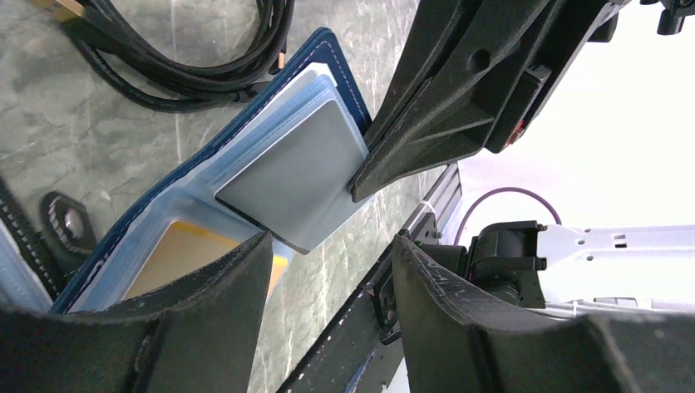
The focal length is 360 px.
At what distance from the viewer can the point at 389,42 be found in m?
0.420

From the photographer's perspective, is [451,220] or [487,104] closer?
[487,104]

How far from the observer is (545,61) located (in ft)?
0.522

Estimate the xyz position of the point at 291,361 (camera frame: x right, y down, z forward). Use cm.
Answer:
(-4.0, 11.8, 25.5)

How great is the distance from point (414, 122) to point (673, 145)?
55.8 cm

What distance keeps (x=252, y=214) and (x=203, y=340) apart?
72 mm

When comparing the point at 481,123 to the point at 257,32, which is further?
the point at 257,32

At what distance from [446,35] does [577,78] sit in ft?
1.622

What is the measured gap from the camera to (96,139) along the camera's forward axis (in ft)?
0.495

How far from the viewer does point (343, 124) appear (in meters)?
0.142

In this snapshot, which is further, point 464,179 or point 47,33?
point 464,179

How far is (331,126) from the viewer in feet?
0.457

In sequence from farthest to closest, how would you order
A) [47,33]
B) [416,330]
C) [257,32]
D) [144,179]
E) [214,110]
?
[257,32], [214,110], [144,179], [47,33], [416,330]

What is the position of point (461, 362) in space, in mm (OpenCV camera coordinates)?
(20, 28, 61)

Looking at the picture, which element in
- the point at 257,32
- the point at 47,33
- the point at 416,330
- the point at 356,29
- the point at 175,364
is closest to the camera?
the point at 175,364

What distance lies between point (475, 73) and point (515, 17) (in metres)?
0.023

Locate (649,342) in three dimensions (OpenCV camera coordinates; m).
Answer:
(0.027, 0.013, 0.032)

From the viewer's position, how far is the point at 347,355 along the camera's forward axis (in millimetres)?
319

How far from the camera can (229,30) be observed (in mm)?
215

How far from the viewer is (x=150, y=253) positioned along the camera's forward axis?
124 mm

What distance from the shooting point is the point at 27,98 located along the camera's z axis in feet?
0.433

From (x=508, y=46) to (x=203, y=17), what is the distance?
0.529ft

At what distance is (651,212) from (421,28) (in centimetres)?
59.9
